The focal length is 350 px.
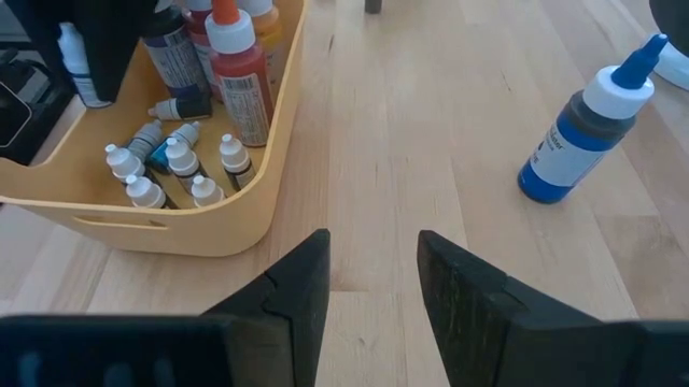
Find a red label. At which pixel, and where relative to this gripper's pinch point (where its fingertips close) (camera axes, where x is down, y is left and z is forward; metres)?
(243, 81), offset (-0.089, 0.075, 0.110)

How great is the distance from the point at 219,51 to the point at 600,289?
27.1 cm

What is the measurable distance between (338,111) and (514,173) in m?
0.147

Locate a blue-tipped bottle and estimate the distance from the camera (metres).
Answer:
(587, 123), 0.189 metres

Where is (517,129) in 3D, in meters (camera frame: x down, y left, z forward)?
(-0.052, -0.140, 0.285)

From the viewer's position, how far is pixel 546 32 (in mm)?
362

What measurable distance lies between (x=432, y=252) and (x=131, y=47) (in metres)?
0.207

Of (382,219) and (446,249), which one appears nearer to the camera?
(446,249)

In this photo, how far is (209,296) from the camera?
208mm

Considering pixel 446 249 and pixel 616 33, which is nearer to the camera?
pixel 446 249

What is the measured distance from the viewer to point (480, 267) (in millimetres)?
79

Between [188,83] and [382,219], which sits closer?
[382,219]

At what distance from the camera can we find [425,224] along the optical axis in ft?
0.775

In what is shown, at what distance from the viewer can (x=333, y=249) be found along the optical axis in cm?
22.5

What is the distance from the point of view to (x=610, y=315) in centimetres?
20.1

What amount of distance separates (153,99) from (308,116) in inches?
5.01

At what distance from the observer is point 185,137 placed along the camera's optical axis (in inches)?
10.27

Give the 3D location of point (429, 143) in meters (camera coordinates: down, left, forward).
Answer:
(-0.039, -0.065, 0.276)

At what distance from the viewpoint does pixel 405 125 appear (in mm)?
287
